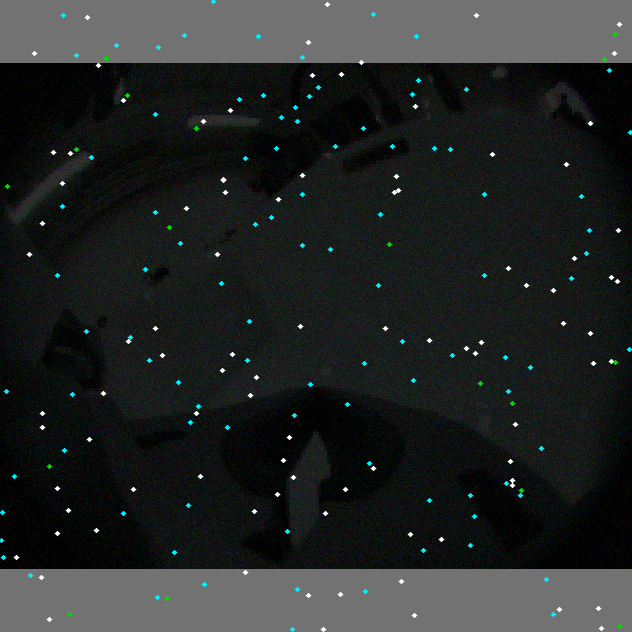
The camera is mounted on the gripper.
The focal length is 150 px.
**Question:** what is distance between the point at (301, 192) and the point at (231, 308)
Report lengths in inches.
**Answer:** 20.4 inches

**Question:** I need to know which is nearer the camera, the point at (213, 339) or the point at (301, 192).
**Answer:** The point at (301, 192)

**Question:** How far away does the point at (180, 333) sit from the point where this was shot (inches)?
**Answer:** 18.3 inches

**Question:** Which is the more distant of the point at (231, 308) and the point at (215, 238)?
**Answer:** The point at (215, 238)

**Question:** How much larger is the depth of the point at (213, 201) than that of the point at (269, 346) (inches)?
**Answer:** 57.5 inches

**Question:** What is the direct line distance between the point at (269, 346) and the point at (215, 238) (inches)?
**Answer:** 111.6 inches

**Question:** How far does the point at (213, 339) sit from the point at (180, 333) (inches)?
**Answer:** 5.4 inches

